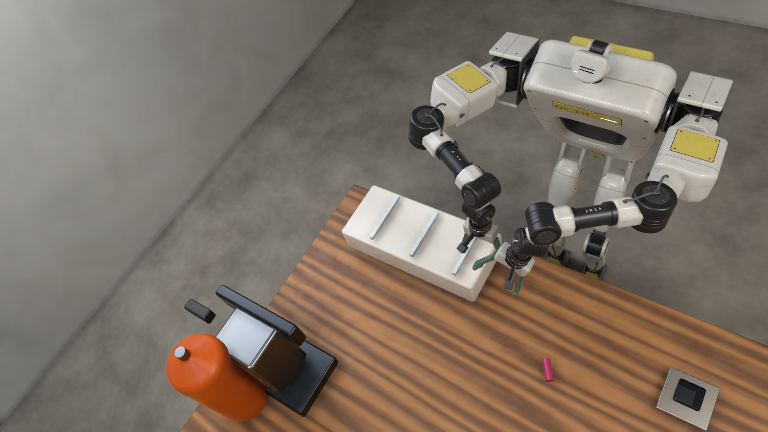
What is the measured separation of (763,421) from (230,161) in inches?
125.34

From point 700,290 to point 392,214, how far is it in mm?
1633

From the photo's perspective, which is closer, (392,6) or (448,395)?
(448,395)

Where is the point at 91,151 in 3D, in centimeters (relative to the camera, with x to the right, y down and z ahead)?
(-154.4, -34.0, 295.6)

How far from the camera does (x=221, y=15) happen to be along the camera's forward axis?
336.9 centimetres

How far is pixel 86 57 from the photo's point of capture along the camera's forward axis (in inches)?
108.55

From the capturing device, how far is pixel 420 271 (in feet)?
6.555

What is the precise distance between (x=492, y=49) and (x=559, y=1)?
255.1 centimetres

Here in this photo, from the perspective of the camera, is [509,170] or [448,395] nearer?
[448,395]

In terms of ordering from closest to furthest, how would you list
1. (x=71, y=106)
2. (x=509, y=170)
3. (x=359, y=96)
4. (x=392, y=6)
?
(x=71, y=106)
(x=509, y=170)
(x=359, y=96)
(x=392, y=6)

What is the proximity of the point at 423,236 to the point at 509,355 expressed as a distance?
498 mm

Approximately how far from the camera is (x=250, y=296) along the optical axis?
317.8 centimetres

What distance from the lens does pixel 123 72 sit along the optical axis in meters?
2.954

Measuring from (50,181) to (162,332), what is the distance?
0.999 meters

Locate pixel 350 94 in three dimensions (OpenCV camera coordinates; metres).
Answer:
(-0.232, -0.843, 3.884)

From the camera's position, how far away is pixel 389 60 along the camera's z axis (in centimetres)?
398.7

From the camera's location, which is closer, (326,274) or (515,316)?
(515,316)

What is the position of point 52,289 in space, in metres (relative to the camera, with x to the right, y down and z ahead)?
(-1.802, 0.400, 3.044)

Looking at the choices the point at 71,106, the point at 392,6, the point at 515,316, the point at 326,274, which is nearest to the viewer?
the point at 515,316

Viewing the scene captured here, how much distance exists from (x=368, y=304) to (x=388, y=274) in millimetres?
138

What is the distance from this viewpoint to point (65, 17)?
2607 millimetres

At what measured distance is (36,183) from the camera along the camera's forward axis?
2764mm

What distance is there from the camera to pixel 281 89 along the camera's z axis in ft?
13.311
